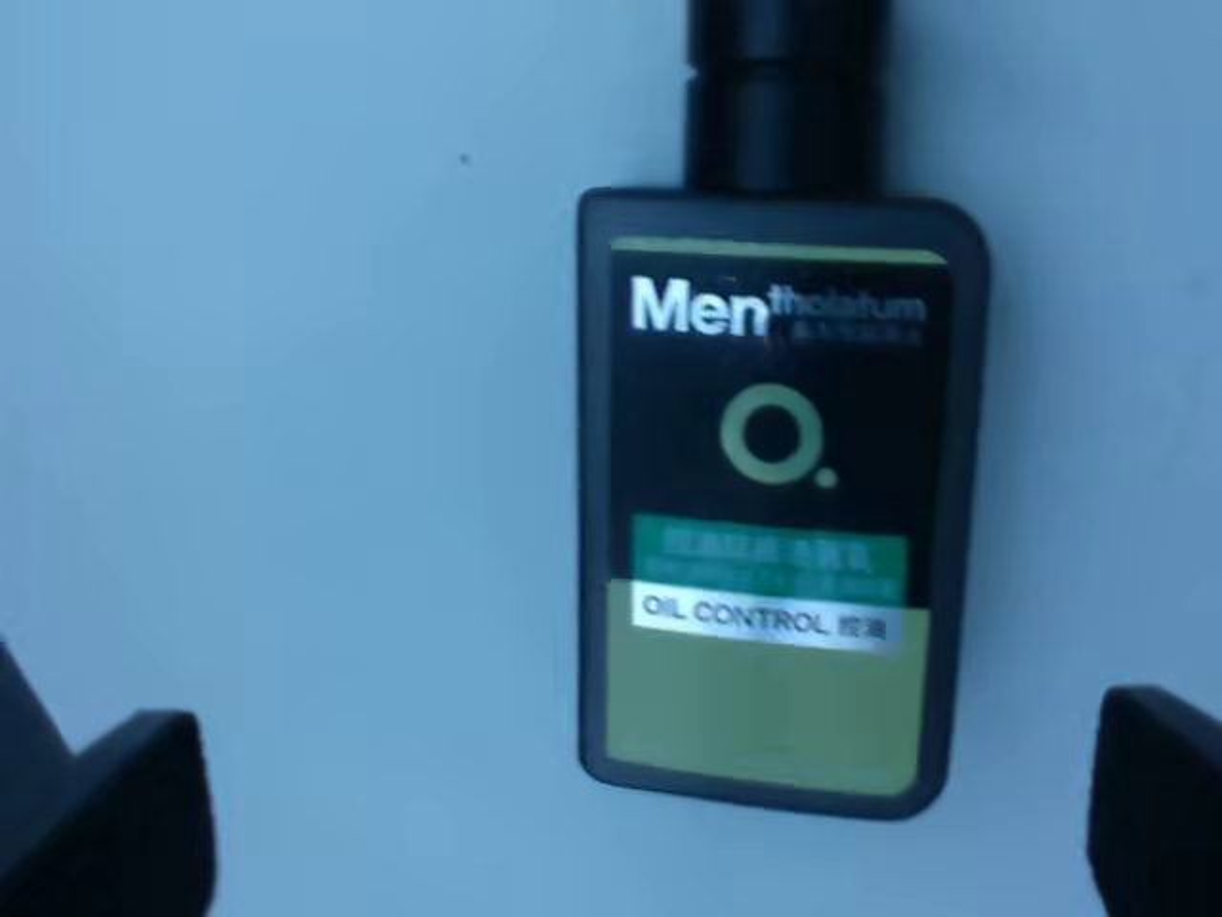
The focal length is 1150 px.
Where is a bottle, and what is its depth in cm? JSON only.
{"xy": [776, 497], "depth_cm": 17.6}
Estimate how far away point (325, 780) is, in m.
0.258
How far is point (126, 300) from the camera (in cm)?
23.2
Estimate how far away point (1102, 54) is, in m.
0.184
